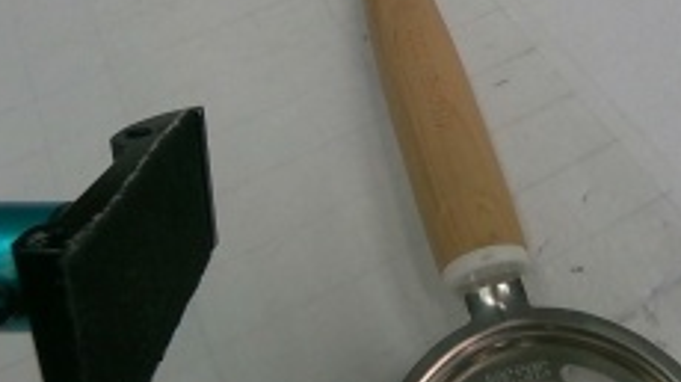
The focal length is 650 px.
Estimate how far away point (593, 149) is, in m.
0.175
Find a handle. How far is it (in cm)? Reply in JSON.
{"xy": [463, 196], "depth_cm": 15.0}
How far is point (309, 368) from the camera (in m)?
0.145
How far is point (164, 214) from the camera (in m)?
0.086
